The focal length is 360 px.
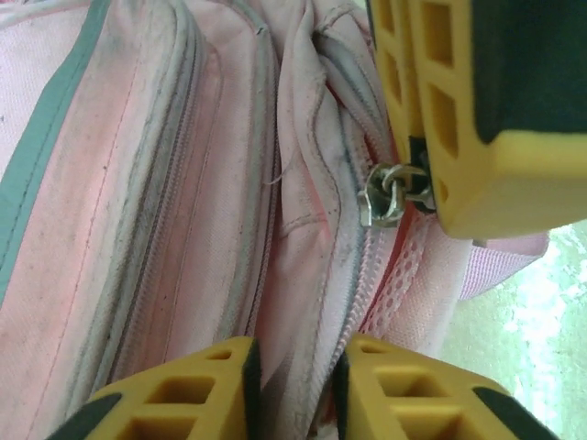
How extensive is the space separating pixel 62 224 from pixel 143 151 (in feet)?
0.154

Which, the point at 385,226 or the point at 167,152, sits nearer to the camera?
the point at 385,226

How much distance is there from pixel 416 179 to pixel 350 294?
2.8cm

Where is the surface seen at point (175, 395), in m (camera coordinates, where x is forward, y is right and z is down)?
(0.070, -0.022, 0.035)

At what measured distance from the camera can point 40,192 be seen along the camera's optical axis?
0.140 metres

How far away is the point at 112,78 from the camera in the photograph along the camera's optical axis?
146mm

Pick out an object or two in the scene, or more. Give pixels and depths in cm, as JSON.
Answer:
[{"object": "pink fabric", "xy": [293, 302], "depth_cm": 10.2}]

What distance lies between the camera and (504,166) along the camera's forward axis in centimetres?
3.8

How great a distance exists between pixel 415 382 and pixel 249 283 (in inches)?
2.08

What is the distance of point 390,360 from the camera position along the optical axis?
0.238 ft

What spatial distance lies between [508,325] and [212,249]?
14.3 cm

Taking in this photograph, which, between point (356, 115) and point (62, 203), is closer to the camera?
point (356, 115)

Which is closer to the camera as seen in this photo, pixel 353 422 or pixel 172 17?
pixel 353 422

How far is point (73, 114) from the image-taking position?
14.7 cm

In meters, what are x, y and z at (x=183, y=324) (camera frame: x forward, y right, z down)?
(0.110, -0.033, 0.033)

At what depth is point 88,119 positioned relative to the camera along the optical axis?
14.4 cm

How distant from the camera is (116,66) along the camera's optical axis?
0.148m

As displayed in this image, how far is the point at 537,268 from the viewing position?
17.0 cm
